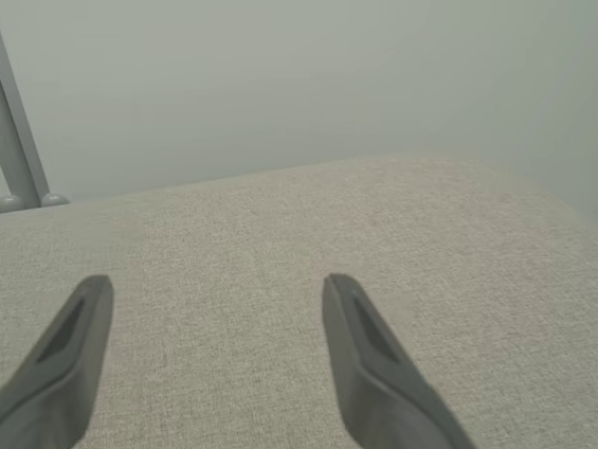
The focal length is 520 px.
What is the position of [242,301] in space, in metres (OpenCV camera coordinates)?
(-0.033, 0.044, 0.300)

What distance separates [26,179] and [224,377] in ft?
1.92

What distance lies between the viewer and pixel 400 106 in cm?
76.2

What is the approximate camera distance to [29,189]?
70.4 centimetres

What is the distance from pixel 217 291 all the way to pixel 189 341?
4.5cm

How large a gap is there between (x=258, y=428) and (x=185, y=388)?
0.04 m

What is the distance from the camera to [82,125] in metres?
0.66

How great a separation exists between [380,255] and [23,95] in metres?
0.52

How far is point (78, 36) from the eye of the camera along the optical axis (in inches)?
23.91

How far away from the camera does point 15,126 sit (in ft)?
2.15

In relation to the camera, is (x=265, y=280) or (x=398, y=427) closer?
(x=398, y=427)

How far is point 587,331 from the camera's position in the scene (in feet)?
0.96

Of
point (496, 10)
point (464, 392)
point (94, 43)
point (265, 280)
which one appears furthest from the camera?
point (496, 10)

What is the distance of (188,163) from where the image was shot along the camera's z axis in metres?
0.73

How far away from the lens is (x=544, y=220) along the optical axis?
390 millimetres

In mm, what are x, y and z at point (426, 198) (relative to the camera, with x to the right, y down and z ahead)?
(94, -20, 419)

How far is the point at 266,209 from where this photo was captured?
405mm

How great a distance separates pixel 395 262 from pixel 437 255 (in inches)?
1.11

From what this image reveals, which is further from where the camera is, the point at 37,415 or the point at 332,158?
the point at 332,158

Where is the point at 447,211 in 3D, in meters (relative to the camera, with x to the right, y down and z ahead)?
(0.104, -0.009, 0.399)

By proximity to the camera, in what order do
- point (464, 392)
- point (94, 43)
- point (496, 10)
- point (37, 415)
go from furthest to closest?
point (496, 10)
point (94, 43)
point (464, 392)
point (37, 415)

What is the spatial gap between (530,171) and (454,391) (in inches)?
27.26

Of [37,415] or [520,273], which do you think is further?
[520,273]
